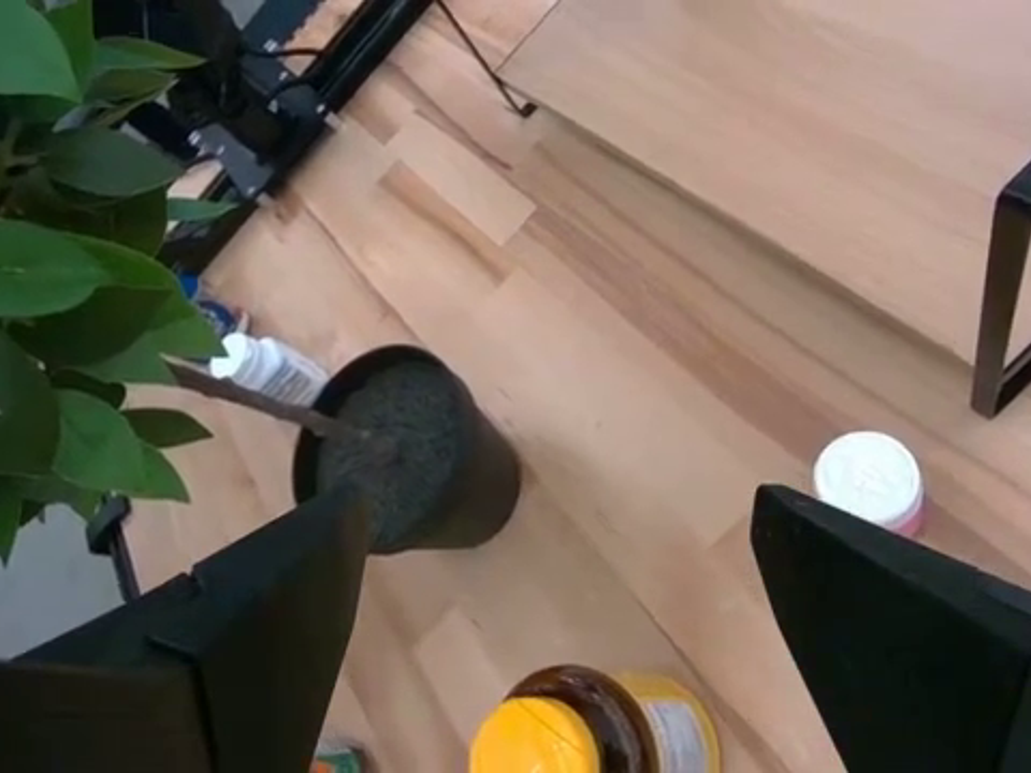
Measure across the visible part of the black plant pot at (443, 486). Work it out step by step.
Physical size ≈ 13.7 cm
Opposite edges: (321, 397), (505, 523)
Size in pixels = √((505 − 321)² + (523 − 397)²) = 223 px
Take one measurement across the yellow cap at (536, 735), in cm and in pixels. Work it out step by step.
Physical size ≈ 4.2 cm
Opposite edges: (477, 735), (591, 735)
Size in pixels = 591 − 477 = 114 px
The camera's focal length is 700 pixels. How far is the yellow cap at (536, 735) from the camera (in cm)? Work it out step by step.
Depth = focal length × physical size ÷ size in pixels = 700 × 4.2 ÷ 114 = 25.8 cm
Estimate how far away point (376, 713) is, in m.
0.440
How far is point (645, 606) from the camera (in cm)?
38.0
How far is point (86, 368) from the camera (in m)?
0.175
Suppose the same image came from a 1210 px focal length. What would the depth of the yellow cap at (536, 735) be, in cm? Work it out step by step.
Depth = focal length × physical size ÷ size in pixels = 1210 × 4.2 ÷ 114 = 44.6 cm
